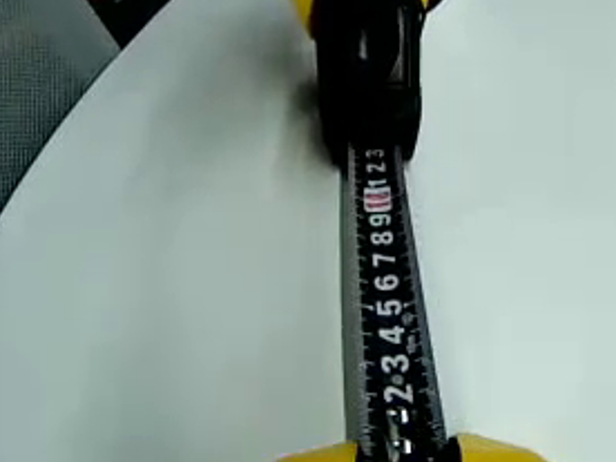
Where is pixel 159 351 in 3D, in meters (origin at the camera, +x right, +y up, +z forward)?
(-0.055, -0.043, 0.162)

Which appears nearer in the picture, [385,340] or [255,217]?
[385,340]

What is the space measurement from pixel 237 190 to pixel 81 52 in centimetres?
23.8

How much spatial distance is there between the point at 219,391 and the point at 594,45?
1.062 feet

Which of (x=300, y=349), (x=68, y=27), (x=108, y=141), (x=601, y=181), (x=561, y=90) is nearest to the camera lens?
(x=300, y=349)

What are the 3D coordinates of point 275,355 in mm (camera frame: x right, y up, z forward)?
(-12, -41, 154)

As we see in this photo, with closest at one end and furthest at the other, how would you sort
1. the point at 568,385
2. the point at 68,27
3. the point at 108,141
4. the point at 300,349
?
the point at 568,385 < the point at 300,349 < the point at 108,141 < the point at 68,27

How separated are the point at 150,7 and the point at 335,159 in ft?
4.76

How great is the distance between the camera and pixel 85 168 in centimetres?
25.0

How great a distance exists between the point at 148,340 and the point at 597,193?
0.20 meters

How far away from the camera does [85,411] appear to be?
0.15 m

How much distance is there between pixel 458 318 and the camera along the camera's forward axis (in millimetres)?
151

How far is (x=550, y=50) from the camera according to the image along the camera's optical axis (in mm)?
273

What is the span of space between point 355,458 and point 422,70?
23.4 cm

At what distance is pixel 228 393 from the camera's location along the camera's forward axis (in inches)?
5.78

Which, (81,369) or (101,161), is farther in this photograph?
(101,161)

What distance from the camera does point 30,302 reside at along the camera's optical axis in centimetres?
18.7

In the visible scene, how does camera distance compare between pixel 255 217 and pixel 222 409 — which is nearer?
pixel 222 409

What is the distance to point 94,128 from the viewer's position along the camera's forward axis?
0.28 metres

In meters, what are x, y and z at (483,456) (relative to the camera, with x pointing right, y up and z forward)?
(0.036, -0.050, 0.090)

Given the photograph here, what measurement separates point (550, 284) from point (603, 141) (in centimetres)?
10.2

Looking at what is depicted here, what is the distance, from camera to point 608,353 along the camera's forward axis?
13.0cm

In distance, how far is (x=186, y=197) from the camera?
0.22 metres
